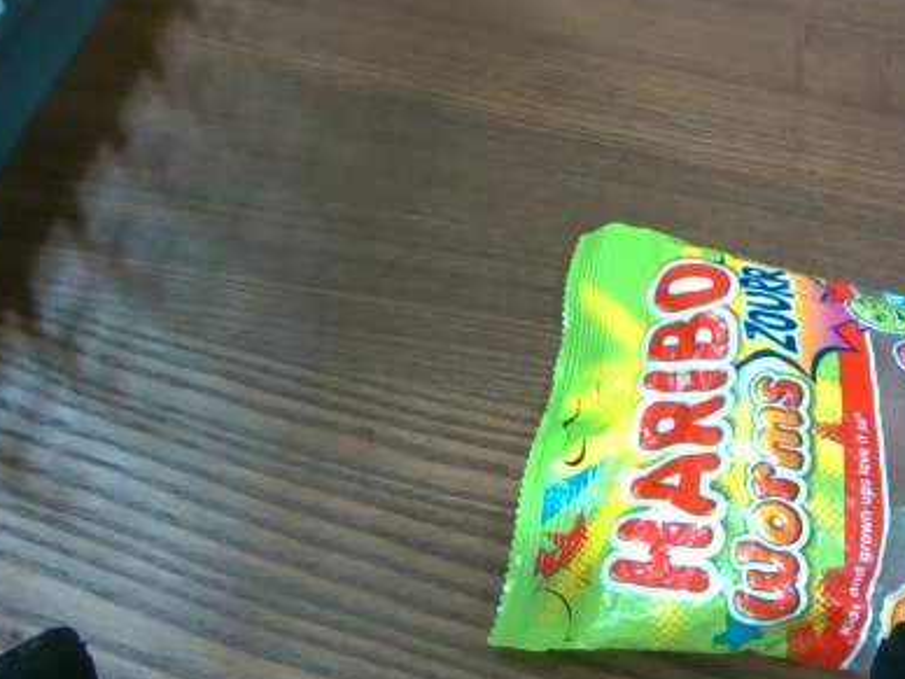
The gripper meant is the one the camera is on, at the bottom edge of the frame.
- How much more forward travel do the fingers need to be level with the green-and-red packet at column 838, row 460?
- 8.9 cm.
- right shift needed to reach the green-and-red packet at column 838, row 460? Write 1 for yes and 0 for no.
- 1
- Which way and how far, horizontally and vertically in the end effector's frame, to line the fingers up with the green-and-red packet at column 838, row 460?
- Right: 8.6 cm / down: 2.2 cm.
